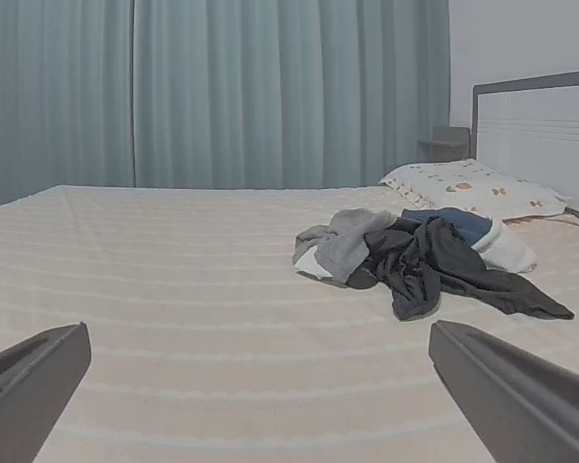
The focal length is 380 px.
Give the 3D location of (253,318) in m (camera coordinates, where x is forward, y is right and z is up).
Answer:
(0.619, -0.057, -0.141)

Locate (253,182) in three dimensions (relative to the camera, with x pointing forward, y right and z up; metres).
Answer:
(1.946, -0.182, 0.252)

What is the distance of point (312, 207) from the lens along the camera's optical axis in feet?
4.412

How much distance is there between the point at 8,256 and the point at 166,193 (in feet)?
2.653

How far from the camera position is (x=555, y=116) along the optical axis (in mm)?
1085

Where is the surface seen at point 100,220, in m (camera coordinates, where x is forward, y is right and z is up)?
(1.102, -0.583, 0.016)

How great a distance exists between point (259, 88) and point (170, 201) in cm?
80.1

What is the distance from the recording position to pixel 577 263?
76.0cm

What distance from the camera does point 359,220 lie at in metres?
0.788

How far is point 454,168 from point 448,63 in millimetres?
775

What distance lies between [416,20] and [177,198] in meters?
1.535

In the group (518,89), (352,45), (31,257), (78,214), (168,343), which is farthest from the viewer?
(352,45)

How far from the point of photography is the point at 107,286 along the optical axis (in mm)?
690

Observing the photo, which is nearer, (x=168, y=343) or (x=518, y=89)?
(x=168, y=343)

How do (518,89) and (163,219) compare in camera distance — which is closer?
(163,219)

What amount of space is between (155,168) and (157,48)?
631mm

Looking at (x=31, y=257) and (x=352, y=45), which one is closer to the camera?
(x=31, y=257)

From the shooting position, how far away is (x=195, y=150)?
1.880 m

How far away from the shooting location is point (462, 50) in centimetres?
168.8

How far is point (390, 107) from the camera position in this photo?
6.328 ft

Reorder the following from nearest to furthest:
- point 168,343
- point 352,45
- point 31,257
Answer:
point 168,343 < point 31,257 < point 352,45

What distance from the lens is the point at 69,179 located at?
188.2 centimetres

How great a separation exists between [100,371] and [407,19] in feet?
6.702
